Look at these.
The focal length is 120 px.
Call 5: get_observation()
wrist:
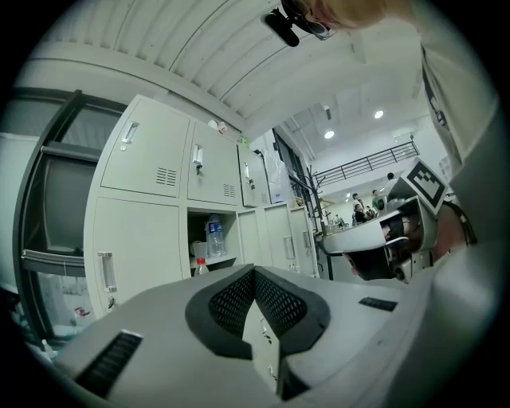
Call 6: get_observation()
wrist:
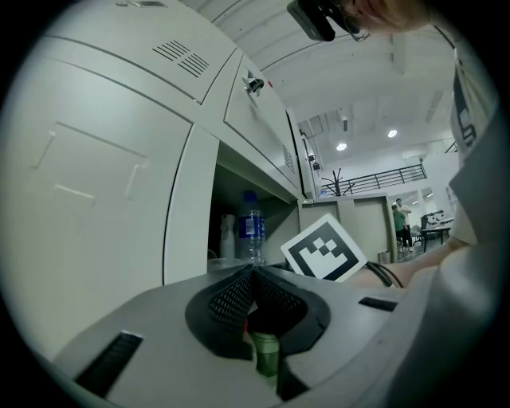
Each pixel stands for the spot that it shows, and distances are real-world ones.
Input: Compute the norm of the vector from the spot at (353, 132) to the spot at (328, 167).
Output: around 1872mm
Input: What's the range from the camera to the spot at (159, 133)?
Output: around 61mm
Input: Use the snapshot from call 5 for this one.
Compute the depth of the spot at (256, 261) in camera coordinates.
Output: around 515mm
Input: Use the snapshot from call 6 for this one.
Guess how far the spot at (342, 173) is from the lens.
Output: around 4467mm
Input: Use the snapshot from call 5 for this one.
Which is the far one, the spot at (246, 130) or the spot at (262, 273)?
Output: the spot at (246, 130)
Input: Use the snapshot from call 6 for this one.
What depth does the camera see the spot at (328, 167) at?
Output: around 4889mm
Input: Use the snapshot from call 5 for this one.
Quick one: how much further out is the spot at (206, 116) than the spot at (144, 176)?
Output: around 874mm
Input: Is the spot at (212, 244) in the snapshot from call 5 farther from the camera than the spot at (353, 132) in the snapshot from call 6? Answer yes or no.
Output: no
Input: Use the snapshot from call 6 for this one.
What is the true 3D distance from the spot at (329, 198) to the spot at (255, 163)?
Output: around 219mm
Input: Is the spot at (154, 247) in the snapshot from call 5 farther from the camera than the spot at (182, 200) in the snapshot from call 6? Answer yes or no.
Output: yes
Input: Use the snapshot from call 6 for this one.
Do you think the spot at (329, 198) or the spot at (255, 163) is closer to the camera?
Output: the spot at (255, 163)
